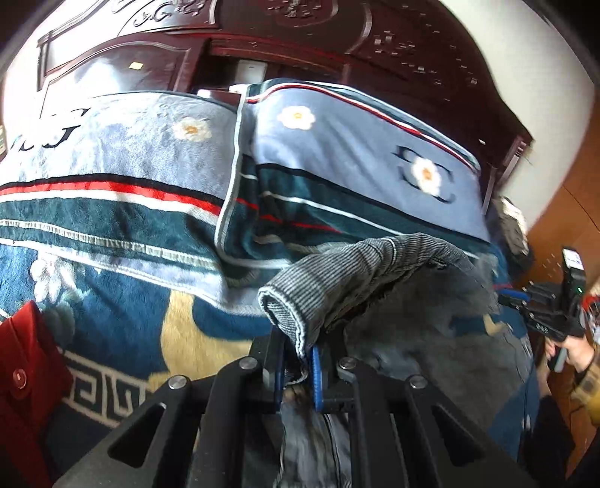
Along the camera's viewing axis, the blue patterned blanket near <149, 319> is 21.6 centimetres out.
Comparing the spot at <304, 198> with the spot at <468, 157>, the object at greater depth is the spot at <468, 157>.
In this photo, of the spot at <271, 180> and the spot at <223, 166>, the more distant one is the spot at <271, 180>.
